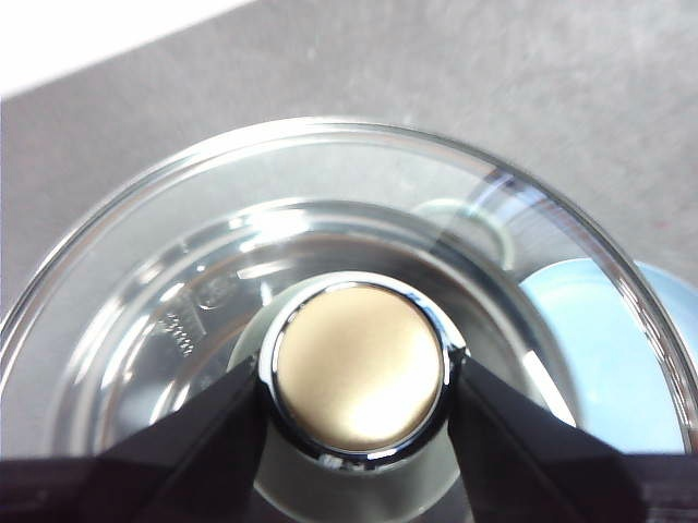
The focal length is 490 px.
<question>What is the distance between the surface at (540,378) and the surface at (429,356), measured point to point?</question>
<answer>4.1 inches</answer>
<question>What is the distance between the surface at (195,324) and the surface at (405,289), measured point to point?</question>
<answer>4.1 inches</answer>
<question>What is the distance between the surface at (669,253) and the surface at (292,491), measured point to point?</question>
<answer>18.1 inches</answer>
<question>which is deeper the surface at (248,23) or the surface at (292,491)</question>
<answer>the surface at (248,23)</answer>
<question>Pick the farther one: the surface at (669,253) or the surface at (405,289).</question>
<answer>the surface at (669,253)</answer>
<question>Which is further off, the surface at (429,356) or the surface at (195,324)?</question>
<answer>the surface at (195,324)</answer>
<question>Along the viewing direction, how far away is the surface at (540,378)?</question>
<answer>7.5 inches</answer>
